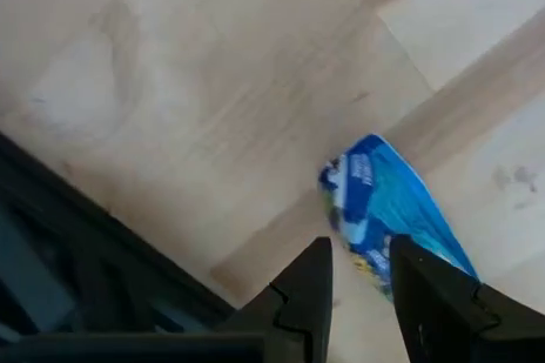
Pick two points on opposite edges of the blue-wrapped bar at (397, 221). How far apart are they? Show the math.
Real size ≈ 4.1 cm
Opposite edges: (349, 251), (433, 199)
Size in pixels = sqrt((433 - 349)^2 + (251 - 199)^2) = 99 px
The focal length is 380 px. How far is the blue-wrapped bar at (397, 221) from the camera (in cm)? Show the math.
Depth = focal length * real size / size in pixels = 380 * 4.1 / 99 = 15.7 cm
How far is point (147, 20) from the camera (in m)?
0.13
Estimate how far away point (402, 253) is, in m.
0.09
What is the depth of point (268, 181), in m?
0.16
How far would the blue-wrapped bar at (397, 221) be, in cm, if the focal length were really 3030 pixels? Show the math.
Depth = focal length * real size / size in pixels = 3030 * 4.1 / 99 = 125.5 cm
